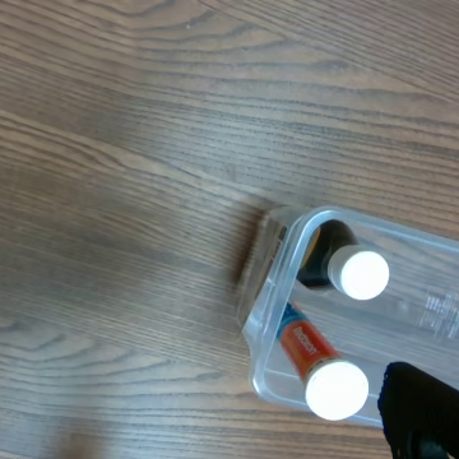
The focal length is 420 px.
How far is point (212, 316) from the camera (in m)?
0.359
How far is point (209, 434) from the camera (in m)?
0.378
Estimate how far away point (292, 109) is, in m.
0.335
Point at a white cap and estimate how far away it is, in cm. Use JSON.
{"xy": [337, 388], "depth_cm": 22.3}
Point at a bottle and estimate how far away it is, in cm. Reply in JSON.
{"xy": [342, 265], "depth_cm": 24.2}
